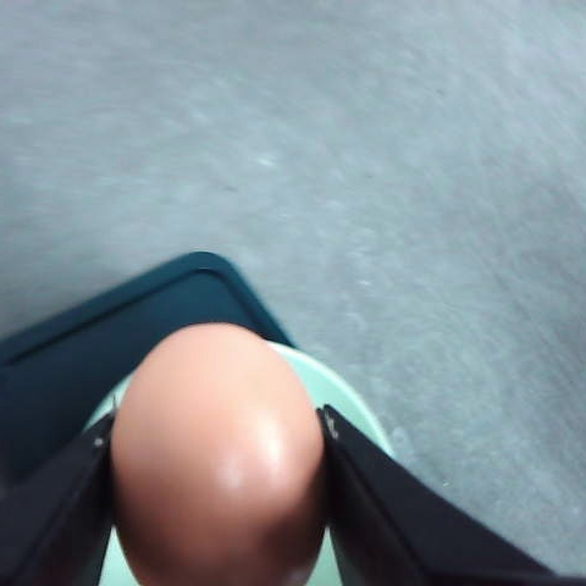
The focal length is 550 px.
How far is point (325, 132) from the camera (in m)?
0.436
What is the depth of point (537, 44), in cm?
55.0
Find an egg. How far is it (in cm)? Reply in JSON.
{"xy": [217, 476], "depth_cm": 9.2}
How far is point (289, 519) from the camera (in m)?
0.095
